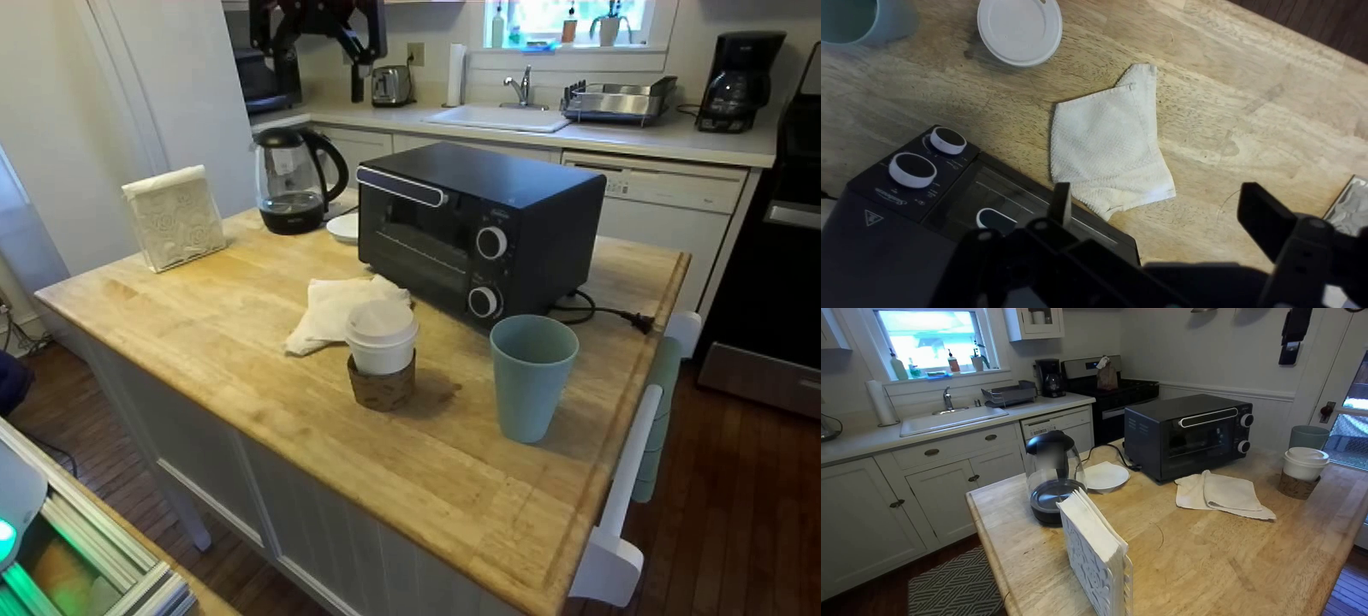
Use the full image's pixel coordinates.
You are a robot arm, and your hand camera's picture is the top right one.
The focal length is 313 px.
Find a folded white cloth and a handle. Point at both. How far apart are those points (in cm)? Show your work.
Folded white cloth: at (1107, 137), depth: about 48.6 cm
Handle: at (993, 219), depth: about 30.9 cm
Difference in the image plane: about 15.0 cm
Depth difference = 48.6 - 30.9 = 17.7 cm
Total distance = sqrt(difference in the image plane^2 + depth difference^2) = sqrt(15.0^2 + 17.7^2) = 23.2 cm
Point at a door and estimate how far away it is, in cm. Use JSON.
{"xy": [1004, 186], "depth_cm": 43.3}
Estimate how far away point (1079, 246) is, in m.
0.096
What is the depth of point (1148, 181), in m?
0.518
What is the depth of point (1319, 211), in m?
0.578
